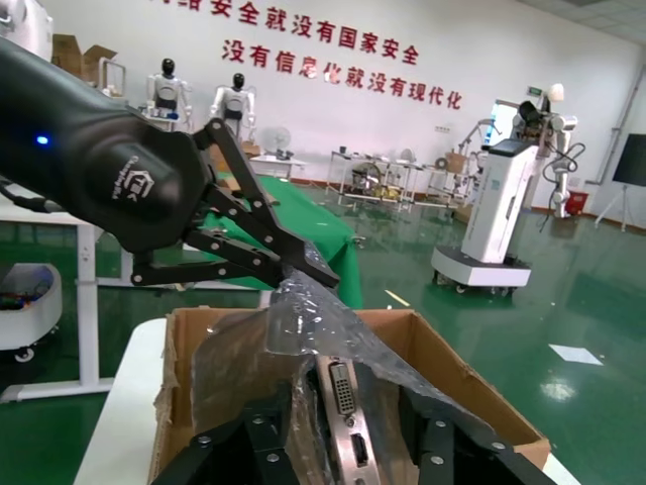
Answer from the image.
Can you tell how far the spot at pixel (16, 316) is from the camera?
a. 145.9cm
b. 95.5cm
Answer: a
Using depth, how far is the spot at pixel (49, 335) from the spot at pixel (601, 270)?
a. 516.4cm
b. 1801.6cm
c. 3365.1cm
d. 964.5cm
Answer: a
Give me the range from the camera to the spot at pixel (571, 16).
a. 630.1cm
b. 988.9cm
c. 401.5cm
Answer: a
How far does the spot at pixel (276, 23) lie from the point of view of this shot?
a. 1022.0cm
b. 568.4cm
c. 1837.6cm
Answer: b
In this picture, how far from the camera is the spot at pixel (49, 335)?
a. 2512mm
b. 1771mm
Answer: b
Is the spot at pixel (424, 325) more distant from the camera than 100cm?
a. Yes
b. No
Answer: b
